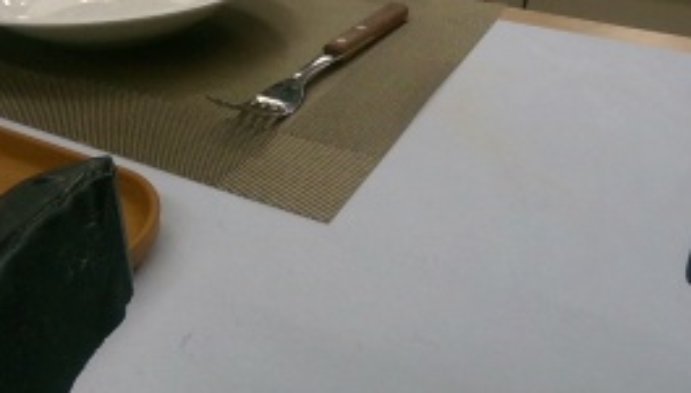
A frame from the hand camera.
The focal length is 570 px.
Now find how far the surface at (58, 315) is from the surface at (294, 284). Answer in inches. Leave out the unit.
4.9
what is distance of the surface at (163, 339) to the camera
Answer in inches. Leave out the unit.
6.8
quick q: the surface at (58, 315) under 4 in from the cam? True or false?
true
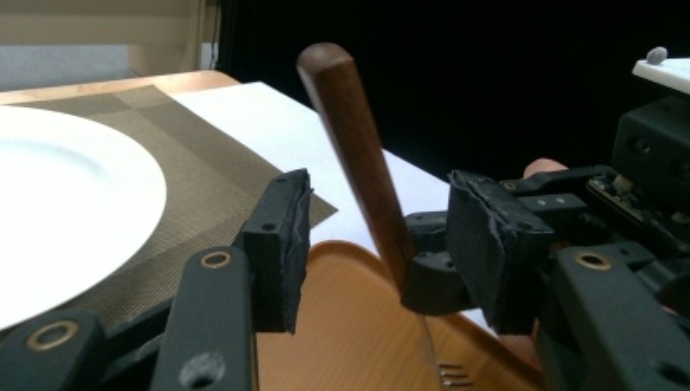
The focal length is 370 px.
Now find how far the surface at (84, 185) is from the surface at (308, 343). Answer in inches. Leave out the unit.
7.9
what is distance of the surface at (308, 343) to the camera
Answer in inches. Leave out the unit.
9.0
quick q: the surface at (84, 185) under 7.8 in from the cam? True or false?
false
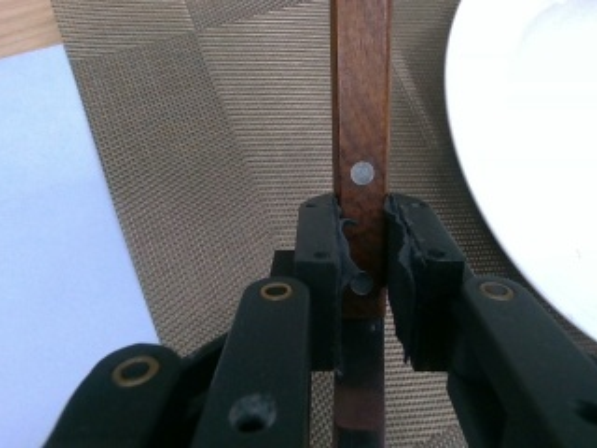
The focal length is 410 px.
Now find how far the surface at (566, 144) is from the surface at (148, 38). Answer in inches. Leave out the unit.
7.9
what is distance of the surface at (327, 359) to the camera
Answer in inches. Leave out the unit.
3.0
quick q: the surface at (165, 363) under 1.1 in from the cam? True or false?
false
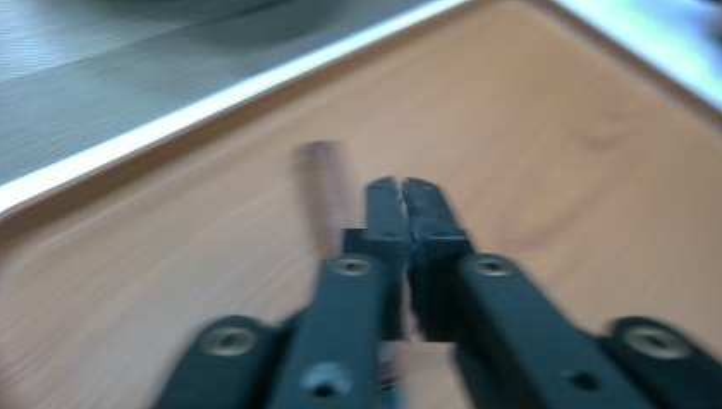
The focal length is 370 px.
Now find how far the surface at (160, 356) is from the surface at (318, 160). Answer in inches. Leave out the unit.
3.8
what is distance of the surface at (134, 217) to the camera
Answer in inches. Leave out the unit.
5.5
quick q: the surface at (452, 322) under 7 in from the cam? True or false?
true
